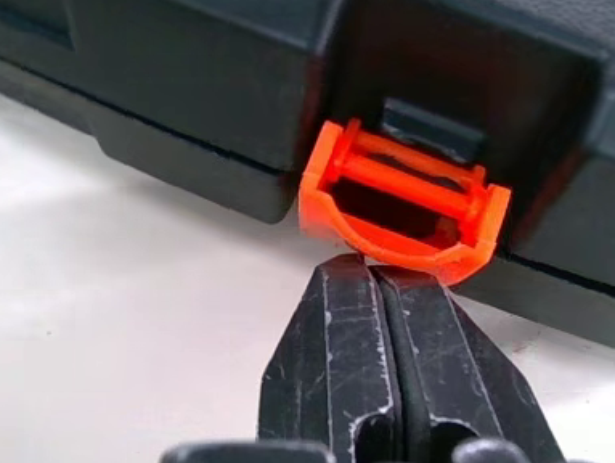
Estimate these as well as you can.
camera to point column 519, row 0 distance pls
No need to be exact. I'd estimate 76 mm.
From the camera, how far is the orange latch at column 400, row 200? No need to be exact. That's 85 mm.
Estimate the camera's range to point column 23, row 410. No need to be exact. About 110 mm.
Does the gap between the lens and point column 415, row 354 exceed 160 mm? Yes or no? no
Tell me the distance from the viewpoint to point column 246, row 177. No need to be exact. 110 mm or so.
